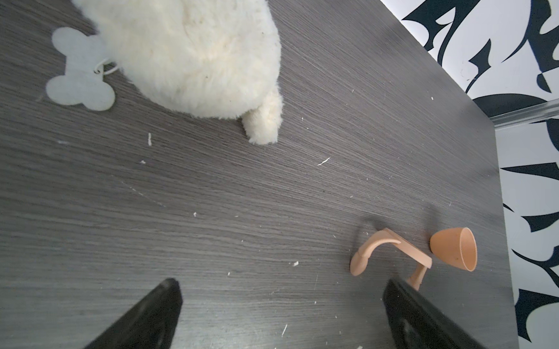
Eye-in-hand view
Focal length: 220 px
Which one is deeper in the image, the bone tag at pixel column 79, row 70 or the peach dome cap at pixel column 454, row 248? -> peach dome cap
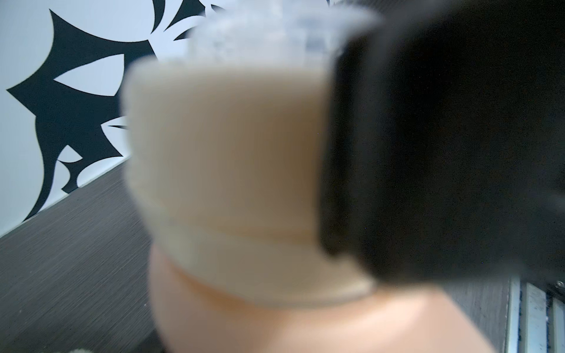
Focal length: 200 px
Which one is deeper in the image, the spot at column 56, row 47 or the spot at column 169, row 23? -> spot at column 169, row 23
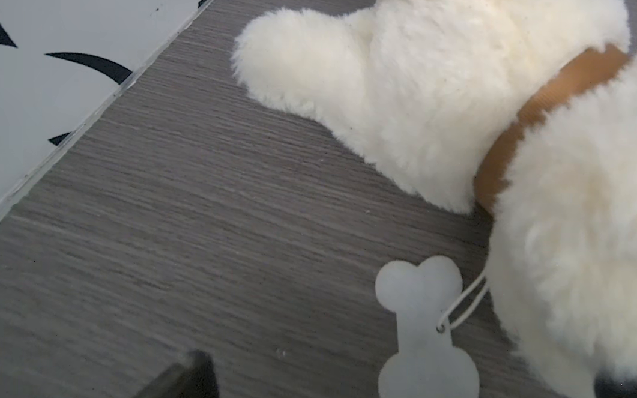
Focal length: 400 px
Which one is deeper in the image, the spot at column 397, row 286 or the spot at column 230, row 200? -> spot at column 230, row 200
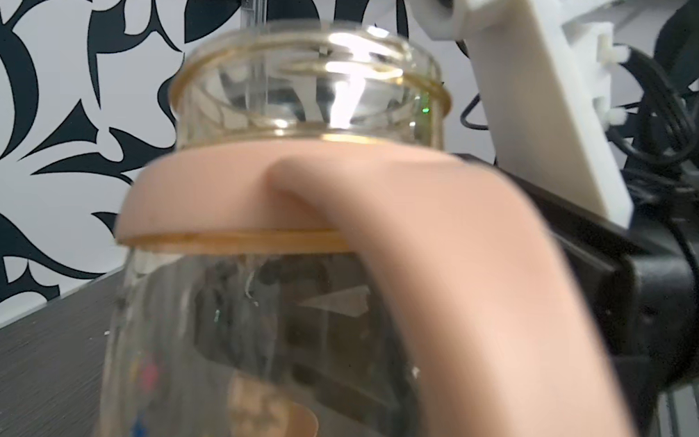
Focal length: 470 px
Which one is deeper in the image, the spot at column 21, row 149 or the spot at column 255, row 3? -> spot at column 255, row 3
